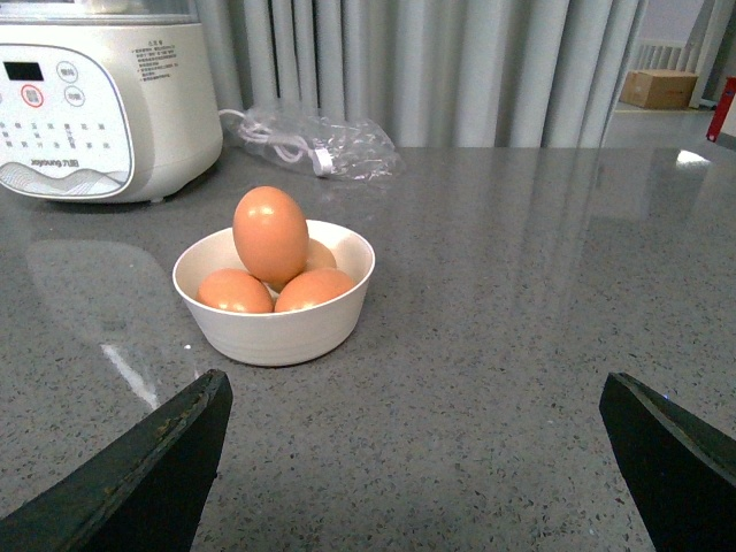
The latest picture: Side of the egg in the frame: left.
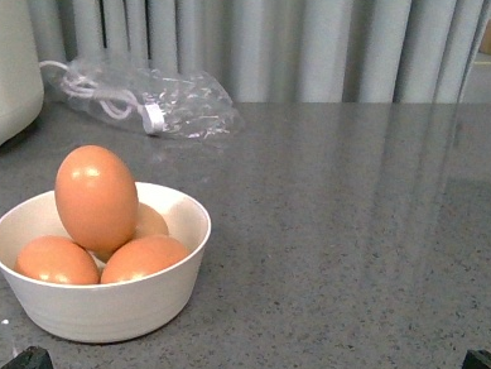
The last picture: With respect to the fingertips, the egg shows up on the left side of the frame.
